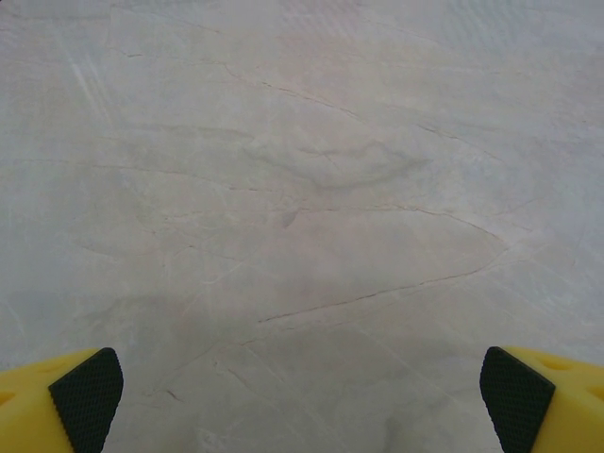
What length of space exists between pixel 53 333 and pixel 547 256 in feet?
0.701

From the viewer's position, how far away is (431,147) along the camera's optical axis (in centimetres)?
20.7

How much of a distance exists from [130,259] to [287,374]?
85 millimetres

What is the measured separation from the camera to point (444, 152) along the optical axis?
0.205 meters

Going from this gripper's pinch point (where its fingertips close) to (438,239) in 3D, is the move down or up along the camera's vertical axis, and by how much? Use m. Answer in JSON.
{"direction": "up", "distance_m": 0.030}

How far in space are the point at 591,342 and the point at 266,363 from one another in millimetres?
128

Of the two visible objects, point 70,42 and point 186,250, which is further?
point 70,42

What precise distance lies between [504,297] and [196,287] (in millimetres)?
130

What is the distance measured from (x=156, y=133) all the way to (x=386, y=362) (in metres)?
0.169

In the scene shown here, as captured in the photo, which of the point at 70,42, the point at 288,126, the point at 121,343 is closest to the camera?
the point at 121,343

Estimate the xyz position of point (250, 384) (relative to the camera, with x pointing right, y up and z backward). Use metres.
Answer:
(-0.017, -0.057, -0.134)

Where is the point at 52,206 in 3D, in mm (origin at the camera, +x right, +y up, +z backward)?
(-119, 11, -179)

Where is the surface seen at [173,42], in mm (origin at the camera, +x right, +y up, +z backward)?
(-85, 128, -254)

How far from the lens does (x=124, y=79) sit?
0.232 metres

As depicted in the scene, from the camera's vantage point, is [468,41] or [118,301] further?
[468,41]

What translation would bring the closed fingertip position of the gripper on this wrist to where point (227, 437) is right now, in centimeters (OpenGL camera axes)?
(-2.4, -3.6, -3.2)

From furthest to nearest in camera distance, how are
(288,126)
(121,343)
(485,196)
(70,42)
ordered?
(70,42) > (288,126) > (485,196) > (121,343)

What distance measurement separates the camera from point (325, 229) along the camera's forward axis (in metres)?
0.174

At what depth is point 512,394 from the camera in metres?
0.080

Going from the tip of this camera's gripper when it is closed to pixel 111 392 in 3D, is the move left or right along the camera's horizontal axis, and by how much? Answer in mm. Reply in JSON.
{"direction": "left", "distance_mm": 46}

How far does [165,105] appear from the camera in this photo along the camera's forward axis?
0.221 m

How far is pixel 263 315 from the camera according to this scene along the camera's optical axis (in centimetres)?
14.9

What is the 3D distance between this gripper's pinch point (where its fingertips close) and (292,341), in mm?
52

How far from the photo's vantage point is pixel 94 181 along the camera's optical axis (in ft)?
0.619

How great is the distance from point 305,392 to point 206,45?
0.749 ft

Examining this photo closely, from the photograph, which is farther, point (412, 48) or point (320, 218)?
point (412, 48)

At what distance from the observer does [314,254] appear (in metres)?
0.166
